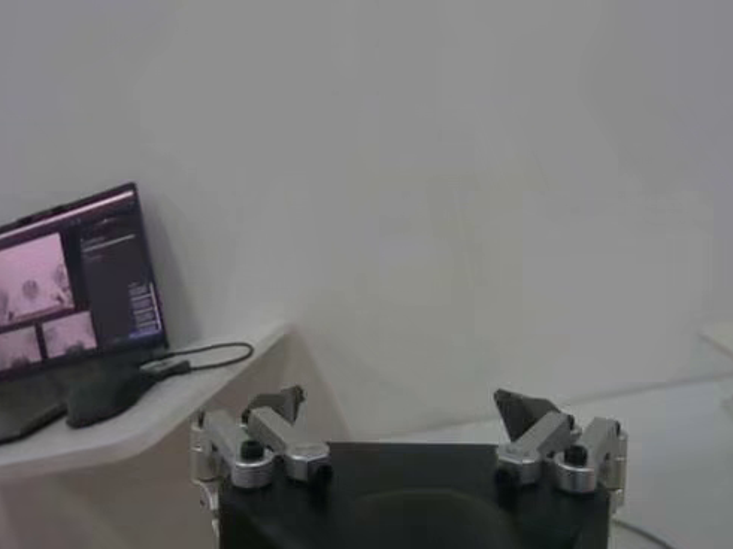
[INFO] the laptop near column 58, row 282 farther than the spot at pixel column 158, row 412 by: 12 in
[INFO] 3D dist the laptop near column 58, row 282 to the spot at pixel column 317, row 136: 18 in
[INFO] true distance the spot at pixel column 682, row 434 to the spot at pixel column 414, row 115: 19 in
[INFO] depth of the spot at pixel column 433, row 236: 26 in
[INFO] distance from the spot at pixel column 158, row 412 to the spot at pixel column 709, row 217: 26 in
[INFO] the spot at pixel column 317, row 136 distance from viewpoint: 27 in
